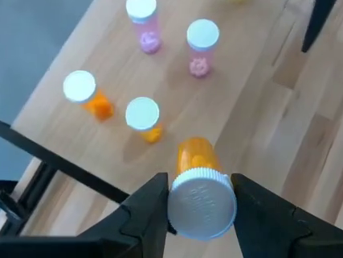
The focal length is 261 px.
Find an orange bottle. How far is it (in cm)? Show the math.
Pixel: (198, 202)
Edge pixels: (170, 188), (232, 188)
Size in pixels = 232 - 170 = 62 px
Real size ~ 2.1 cm
Distance from the camera = focal length * real size / size in pixels = 261 * 2.1 / 62 = 8.8 cm
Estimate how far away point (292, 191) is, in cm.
38.7
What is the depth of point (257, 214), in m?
0.076
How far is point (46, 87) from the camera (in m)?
0.275
